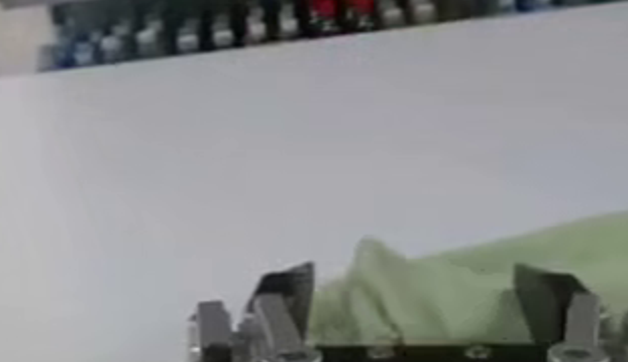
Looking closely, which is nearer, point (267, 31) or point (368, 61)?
point (368, 61)

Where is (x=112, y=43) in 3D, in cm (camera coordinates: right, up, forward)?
(-40.7, 28.1, 137.1)

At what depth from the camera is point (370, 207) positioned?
0.357 m

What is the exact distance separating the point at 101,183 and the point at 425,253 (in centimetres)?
20.9

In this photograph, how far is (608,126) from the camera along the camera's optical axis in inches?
15.80

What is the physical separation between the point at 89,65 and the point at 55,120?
3.076 ft

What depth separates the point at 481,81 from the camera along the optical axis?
1.563 feet

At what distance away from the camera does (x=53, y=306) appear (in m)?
0.322

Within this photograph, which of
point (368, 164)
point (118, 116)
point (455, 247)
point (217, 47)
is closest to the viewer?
point (455, 247)

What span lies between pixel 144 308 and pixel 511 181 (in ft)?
0.657

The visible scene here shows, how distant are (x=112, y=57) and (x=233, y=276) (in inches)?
45.47

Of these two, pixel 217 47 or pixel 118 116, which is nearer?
pixel 118 116

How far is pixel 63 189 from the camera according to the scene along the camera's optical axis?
415 mm

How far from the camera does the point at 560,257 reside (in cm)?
30.0

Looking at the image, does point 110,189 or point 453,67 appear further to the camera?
point 453,67

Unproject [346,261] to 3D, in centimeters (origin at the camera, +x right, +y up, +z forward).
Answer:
(1.6, -3.8, 32.0)

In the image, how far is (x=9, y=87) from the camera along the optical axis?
0.574 metres

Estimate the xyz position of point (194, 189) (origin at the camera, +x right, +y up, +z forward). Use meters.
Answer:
(-0.068, -0.004, 0.395)

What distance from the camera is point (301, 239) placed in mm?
341

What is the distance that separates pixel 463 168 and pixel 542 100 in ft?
0.347

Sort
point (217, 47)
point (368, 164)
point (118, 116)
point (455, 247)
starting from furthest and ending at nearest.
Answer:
point (217, 47), point (118, 116), point (368, 164), point (455, 247)

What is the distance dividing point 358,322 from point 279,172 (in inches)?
5.22

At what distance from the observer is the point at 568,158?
37.4cm
